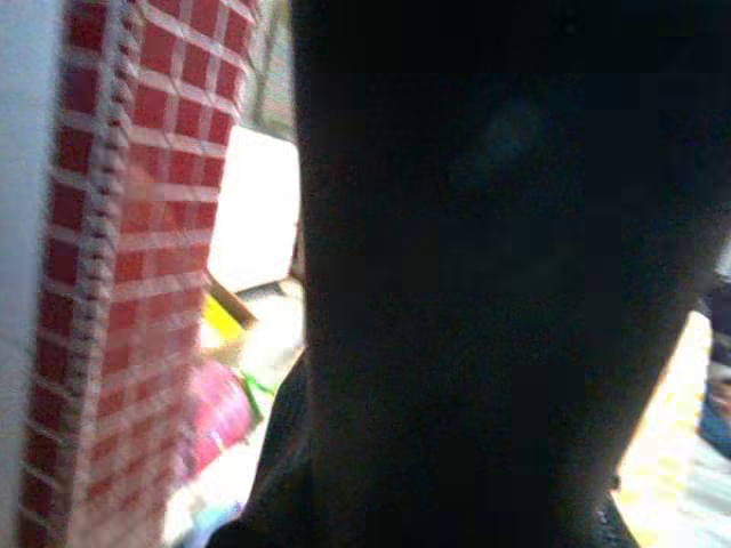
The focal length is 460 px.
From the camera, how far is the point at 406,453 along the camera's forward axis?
6.3 centimetres

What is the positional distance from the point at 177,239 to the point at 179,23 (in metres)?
0.190

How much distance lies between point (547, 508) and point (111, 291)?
40.9 centimetres

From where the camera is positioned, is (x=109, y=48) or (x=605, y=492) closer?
(x=605, y=492)

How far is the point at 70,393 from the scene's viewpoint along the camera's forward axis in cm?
39.7

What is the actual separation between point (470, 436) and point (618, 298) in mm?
25

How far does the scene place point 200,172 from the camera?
17.75 inches

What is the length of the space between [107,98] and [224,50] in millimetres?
134

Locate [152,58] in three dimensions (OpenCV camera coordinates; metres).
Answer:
(-0.168, -0.163, 0.362)

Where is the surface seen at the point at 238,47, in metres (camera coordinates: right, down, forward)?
(-0.125, -0.213, 0.448)

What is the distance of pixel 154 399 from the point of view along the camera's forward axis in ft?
1.615

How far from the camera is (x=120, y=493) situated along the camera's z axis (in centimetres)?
48.7

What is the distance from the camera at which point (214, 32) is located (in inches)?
16.32

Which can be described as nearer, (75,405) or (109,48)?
(109,48)

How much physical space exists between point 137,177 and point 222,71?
0.447ft

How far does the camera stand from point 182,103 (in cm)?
40.3

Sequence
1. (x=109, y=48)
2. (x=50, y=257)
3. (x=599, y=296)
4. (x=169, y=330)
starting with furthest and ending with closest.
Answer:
(x=169, y=330)
(x=50, y=257)
(x=109, y=48)
(x=599, y=296)

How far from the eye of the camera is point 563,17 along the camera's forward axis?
0.049 m

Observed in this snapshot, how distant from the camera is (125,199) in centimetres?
37.6

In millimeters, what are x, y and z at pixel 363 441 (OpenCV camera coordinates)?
(0, 24, 64)

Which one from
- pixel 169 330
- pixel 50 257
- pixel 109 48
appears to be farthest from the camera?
pixel 169 330

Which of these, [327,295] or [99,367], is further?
[99,367]

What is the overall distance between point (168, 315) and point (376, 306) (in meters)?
0.463
